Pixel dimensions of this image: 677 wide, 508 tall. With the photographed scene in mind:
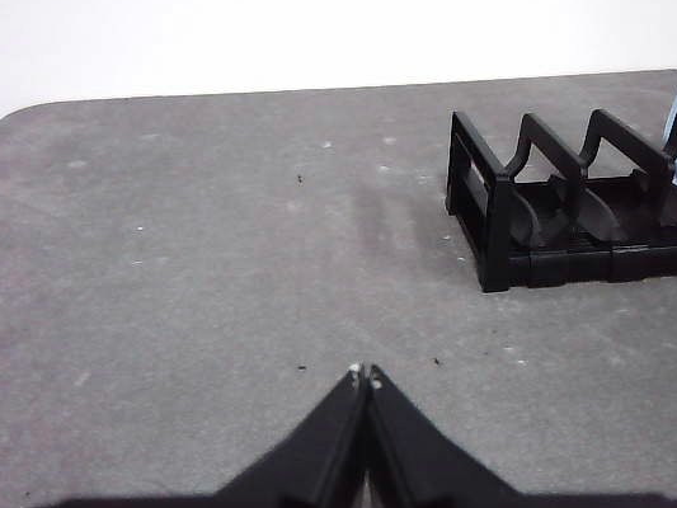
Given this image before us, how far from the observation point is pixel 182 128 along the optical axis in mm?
642

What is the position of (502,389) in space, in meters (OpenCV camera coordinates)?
(0.083, 0.068, 0.287)

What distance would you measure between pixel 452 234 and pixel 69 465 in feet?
0.929

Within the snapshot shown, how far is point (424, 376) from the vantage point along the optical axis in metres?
0.297

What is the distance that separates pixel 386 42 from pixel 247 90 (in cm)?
19.1

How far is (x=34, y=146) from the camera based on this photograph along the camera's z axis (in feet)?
2.004

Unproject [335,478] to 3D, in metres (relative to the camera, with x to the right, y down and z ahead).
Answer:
(0.000, 0.034, 0.086)

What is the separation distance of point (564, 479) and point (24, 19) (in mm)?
754

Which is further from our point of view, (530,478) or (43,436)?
(43,436)

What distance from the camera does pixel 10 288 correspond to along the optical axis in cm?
38.3

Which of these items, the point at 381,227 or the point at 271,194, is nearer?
the point at 381,227

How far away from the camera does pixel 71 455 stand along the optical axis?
10.41 inches

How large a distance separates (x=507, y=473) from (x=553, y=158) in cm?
21.5

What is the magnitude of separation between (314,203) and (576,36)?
1.646ft

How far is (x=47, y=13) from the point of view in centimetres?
70.3

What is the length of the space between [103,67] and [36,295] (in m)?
0.456

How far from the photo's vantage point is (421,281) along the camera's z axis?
0.373 m

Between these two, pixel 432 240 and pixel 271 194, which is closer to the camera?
pixel 432 240

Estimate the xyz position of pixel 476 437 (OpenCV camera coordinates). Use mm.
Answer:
(64, 85, 261)

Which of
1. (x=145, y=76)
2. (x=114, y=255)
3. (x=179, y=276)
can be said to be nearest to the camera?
(x=179, y=276)

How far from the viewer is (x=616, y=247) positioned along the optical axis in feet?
1.166

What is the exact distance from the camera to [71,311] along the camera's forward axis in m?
0.359

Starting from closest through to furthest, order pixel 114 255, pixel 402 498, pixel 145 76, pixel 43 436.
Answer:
pixel 402 498
pixel 43 436
pixel 114 255
pixel 145 76
